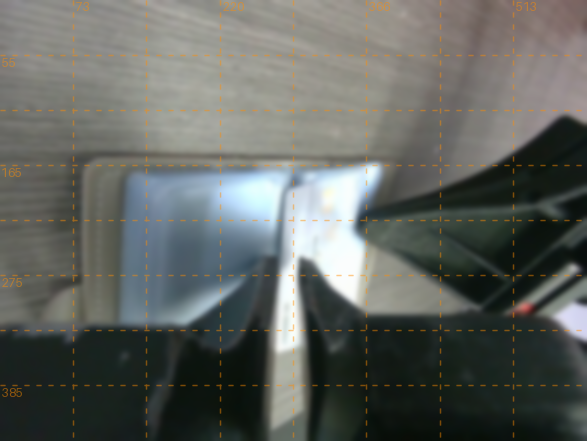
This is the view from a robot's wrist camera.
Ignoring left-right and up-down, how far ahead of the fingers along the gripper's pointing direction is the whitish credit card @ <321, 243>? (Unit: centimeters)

2.1

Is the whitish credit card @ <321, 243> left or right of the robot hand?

right

